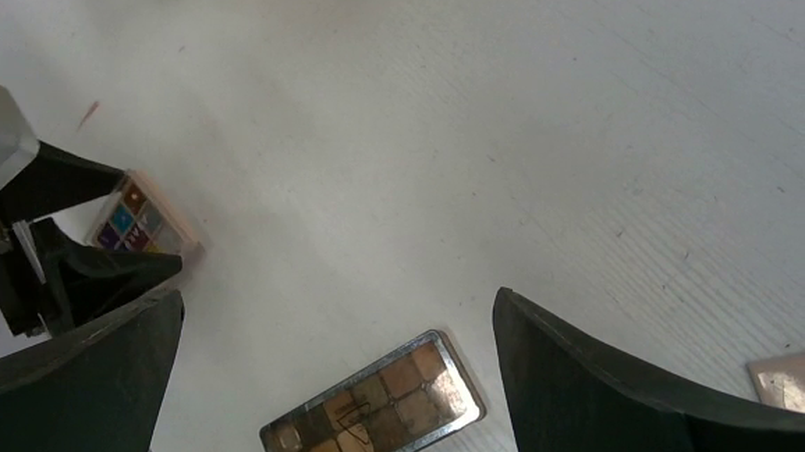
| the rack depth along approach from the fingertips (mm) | Can't see any rack |
